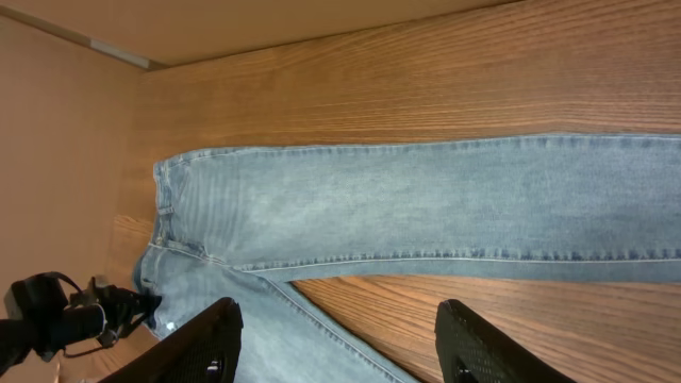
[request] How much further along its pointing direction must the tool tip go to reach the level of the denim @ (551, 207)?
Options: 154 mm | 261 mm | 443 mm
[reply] 261 mm
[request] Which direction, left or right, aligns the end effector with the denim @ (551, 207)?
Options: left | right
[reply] right
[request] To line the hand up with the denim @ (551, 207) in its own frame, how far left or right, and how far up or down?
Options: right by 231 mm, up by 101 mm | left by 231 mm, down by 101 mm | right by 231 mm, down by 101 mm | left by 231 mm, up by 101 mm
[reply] right by 231 mm, down by 101 mm
